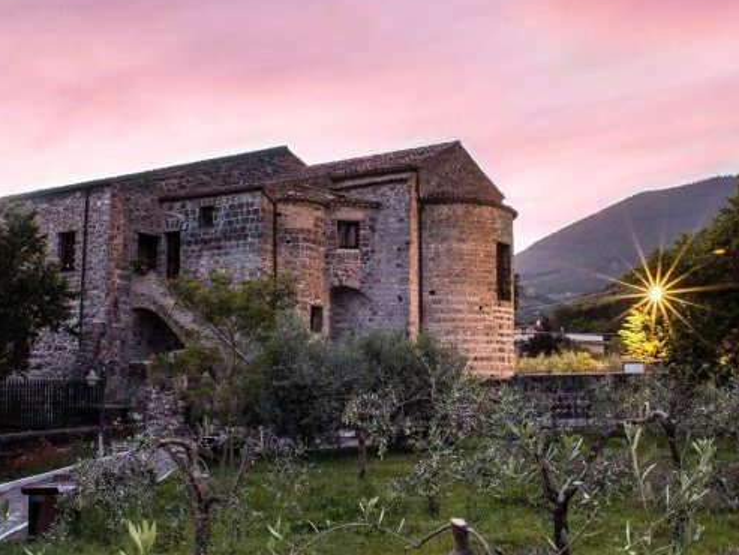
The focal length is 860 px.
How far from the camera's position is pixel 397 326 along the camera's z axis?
25794 millimetres

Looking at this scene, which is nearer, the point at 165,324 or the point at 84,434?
the point at 84,434

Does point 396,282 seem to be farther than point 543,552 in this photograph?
Yes

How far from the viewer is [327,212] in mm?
26722

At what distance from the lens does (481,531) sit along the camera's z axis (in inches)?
387

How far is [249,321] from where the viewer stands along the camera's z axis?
20.3 meters

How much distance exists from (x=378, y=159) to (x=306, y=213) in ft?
12.4

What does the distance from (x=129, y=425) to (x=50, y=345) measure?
27.3 ft

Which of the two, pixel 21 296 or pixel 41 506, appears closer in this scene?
pixel 41 506

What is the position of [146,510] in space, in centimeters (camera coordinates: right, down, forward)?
(-218, 228, 842)

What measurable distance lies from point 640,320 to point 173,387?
12880 millimetres

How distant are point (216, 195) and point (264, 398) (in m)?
9.94

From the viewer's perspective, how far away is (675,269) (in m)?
23.1

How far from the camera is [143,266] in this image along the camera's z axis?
1081 inches

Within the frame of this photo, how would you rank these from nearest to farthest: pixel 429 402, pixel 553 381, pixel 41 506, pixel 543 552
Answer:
pixel 543 552 < pixel 41 506 < pixel 429 402 < pixel 553 381

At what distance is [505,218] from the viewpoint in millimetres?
27475

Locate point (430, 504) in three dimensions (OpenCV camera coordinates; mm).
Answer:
(802, 2963, 11196)

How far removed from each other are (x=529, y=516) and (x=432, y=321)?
598 inches

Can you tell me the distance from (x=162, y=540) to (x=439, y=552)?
3151 millimetres

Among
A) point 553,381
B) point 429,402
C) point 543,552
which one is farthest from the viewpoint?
point 553,381

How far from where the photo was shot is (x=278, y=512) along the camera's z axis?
11.8 metres

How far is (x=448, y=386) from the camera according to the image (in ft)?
59.9

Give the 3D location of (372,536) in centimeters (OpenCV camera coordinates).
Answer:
(3, 300, 996)
